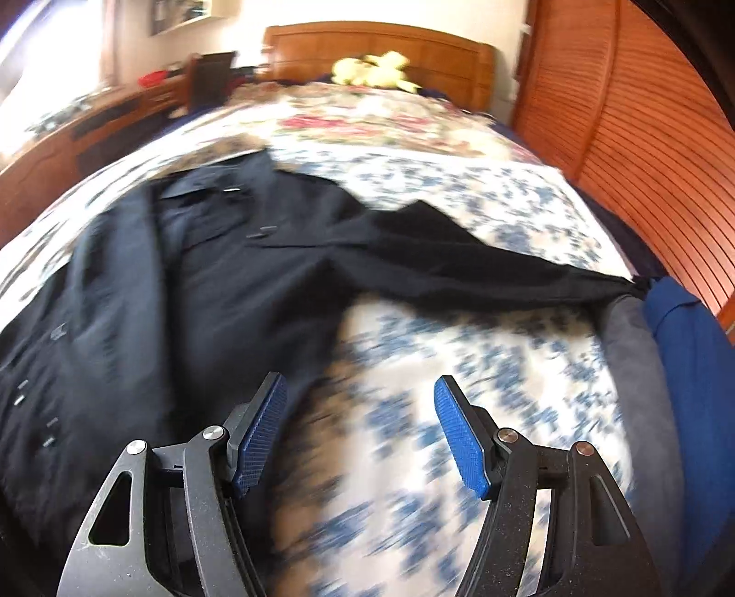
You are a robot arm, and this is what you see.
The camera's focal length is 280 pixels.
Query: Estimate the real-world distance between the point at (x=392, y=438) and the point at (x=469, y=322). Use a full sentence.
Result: As the crow flies, the point at (x=392, y=438) to the point at (x=469, y=322) is 13.8cm.
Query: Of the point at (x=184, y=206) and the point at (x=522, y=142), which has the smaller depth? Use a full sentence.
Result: Of the point at (x=184, y=206) and the point at (x=522, y=142), the one in front from the camera's view is the point at (x=184, y=206).
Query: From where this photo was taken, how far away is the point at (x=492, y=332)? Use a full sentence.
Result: From the viewpoint of this photo, the point at (x=492, y=332) is 25.1cm away.
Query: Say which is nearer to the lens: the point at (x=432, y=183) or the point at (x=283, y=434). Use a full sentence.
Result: Of the point at (x=432, y=183) and the point at (x=283, y=434), the shallower in depth is the point at (x=283, y=434).
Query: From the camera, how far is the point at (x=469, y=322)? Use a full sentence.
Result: Along the camera's viewing axis, the point at (x=469, y=322) is 26.0cm out.
